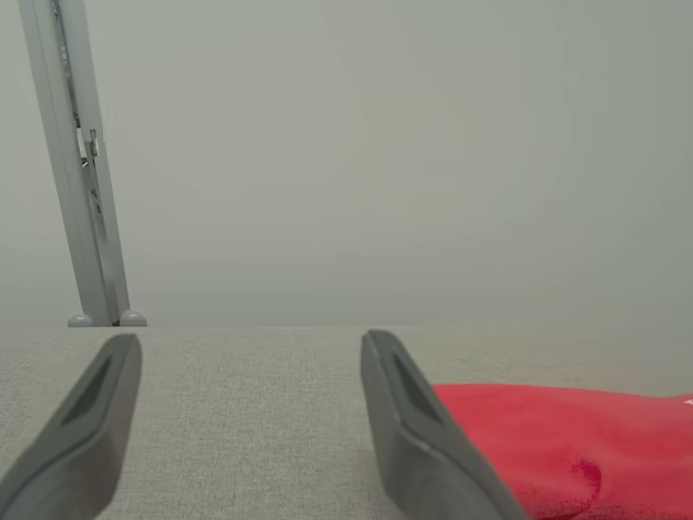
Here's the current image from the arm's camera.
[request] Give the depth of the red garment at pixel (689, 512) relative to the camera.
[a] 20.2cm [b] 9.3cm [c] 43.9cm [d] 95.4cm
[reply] a
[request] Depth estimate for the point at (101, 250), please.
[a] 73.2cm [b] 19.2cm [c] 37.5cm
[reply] a
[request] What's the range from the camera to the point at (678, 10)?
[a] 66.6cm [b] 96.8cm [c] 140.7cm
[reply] a
